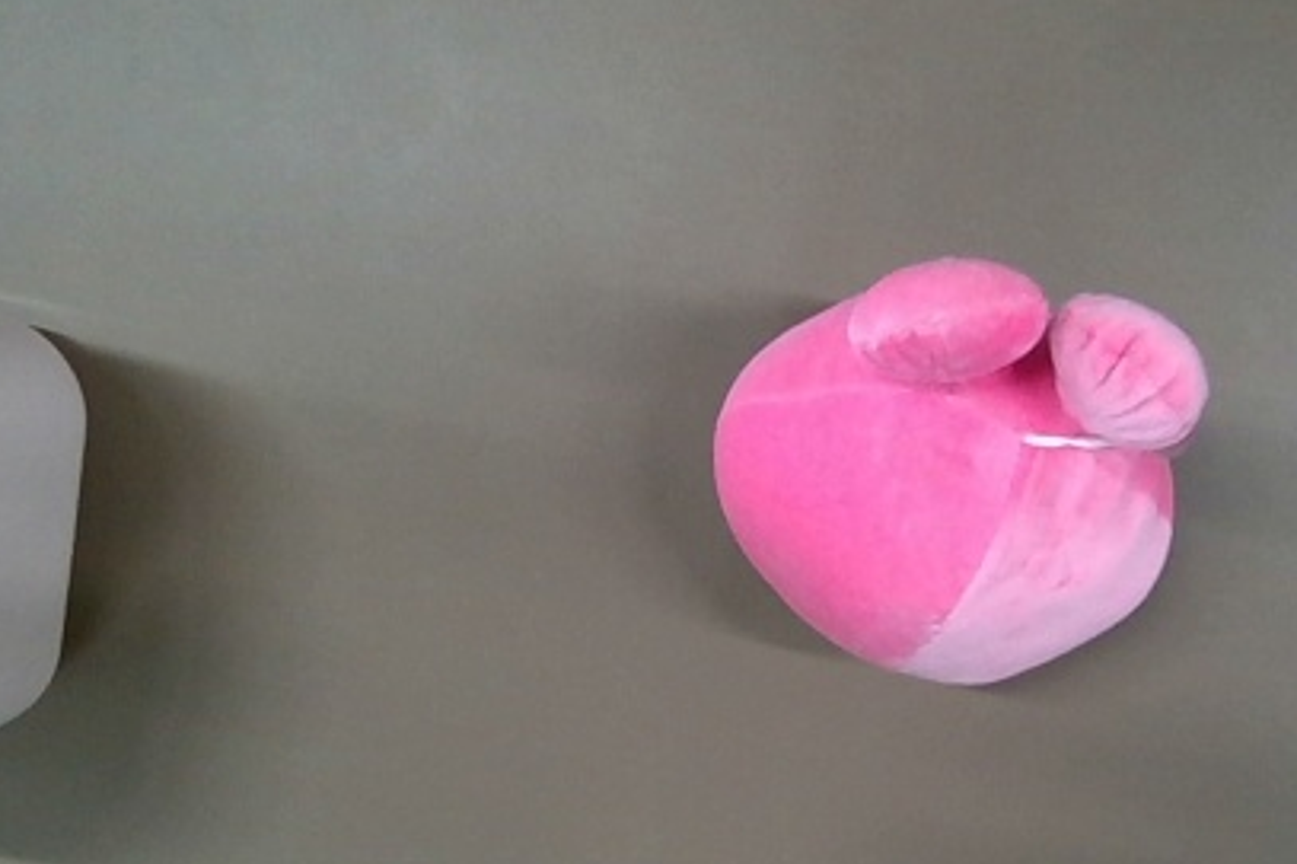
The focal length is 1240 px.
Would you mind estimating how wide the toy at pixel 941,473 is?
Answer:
7.0 in
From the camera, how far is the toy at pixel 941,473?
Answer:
16.7 in
